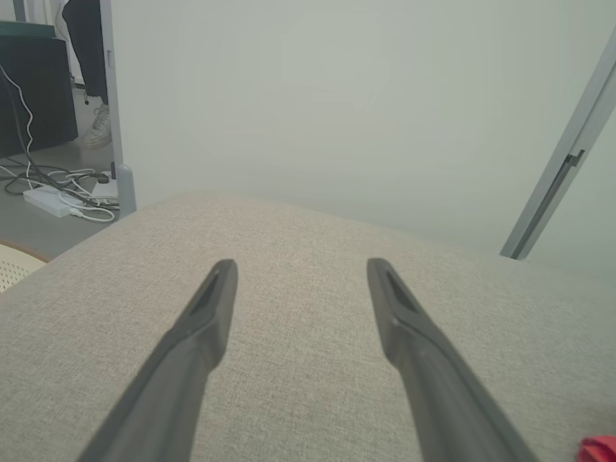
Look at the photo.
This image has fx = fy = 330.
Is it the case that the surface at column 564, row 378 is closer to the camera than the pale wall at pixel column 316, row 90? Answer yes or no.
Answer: yes
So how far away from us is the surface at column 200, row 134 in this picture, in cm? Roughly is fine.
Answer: The depth is 76 cm.
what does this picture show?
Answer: a mostly empty, beige fabric-like surface seen between two dark gripper fingers, with a pale panel behind it.
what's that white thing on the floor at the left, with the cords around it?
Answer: a power strip
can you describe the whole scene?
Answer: two blurry dark gripper fingers reach over a beige, textured surface that's mostly bare, with a bit of something red at the bottom right corner. a pale panel stands behind it, with a grey metal strip on the right. past the panel on the left, there are tangled cables on a grey floor and part of someone's leg and shoe.
